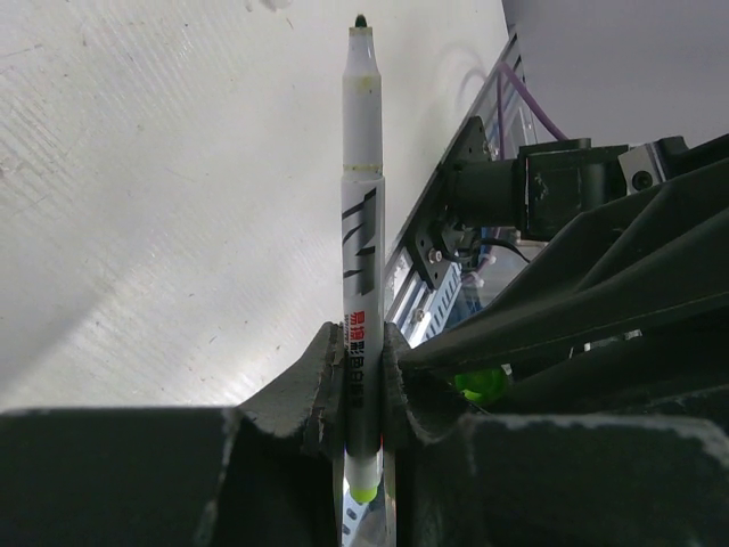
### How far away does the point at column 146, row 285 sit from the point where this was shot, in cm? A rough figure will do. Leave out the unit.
19

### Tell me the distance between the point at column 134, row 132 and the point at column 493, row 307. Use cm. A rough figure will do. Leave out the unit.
16

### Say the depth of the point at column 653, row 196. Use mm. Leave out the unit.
112

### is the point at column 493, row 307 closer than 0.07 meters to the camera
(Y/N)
N

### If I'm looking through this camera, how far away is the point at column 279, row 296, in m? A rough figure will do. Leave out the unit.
0.25

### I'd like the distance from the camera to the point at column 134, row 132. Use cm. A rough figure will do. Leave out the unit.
18

